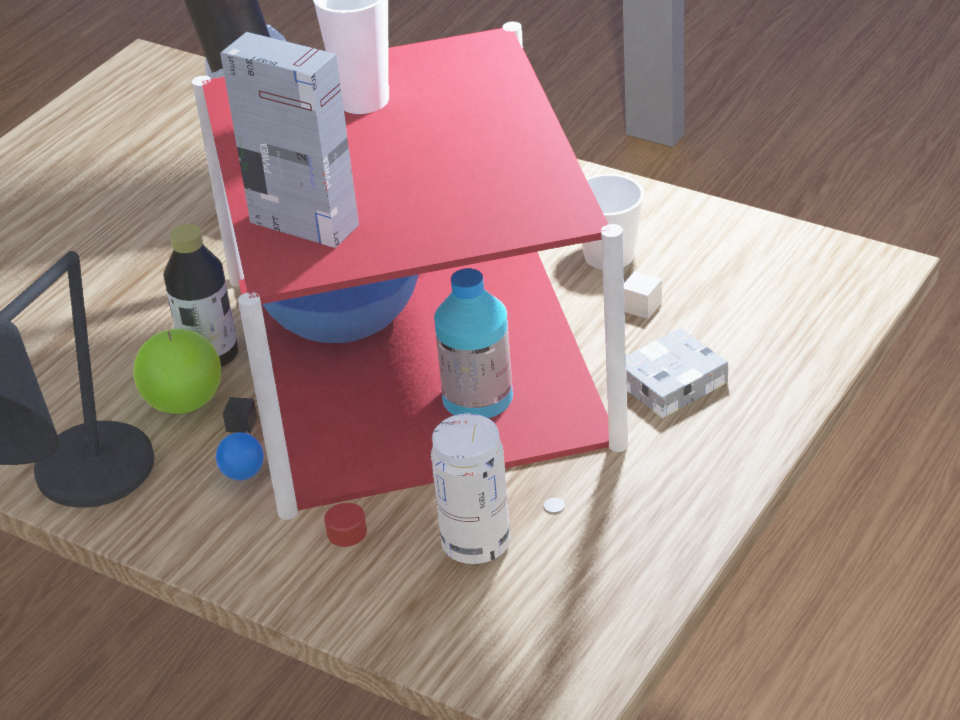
How far off is the bottle at column 199, row 292 from the coin at column 554, row 505? Reply in plain English. -> Going straight from the coin at column 554, row 505 to the bottle at column 199, row 292 covers 0.41 m.
Which of the block at column 642, row 294 and the box at column 291, row 138 is the camera farther from? Reply in plain English. -> Depth comparison of the block at column 642, row 294 and the box at column 291, row 138: the farther is the block.
Estimate the distance from the camera to the bottle at column 199, row 292. Reply in plain English. -> The bottle at column 199, row 292 has a depth from the camera of 1.86 m.
Please compare the coin at column 554, row 505 and point column 538, row 257 and say which is nearer to the camera. Reply in plain English. -> Between the coin at column 554, row 505 and point column 538, row 257, the one more in the foreground is the coin at column 554, row 505.
What's the camera depth reading for point column 146, row 455? Reply in plain English. -> Point column 146, row 455 lies at roughly 1.80 m from the camera.
What is the depth value of point column 657, row 504? Reply in plain English. -> Along the camera's viewing axis, point column 657, row 504 is 1.72 m out.
In terms of depth, which comes first from the camera: point column 570, row 170 or point column 510, row 274? Reply in plain English. -> Looking at point column 570, row 170 and point column 510, row 274, the camera sits closer to point column 570, row 170.
Find the depth of point column 790, row 313. Reply in plain English. -> Point column 790, row 313 has a depth from the camera of 1.92 m.
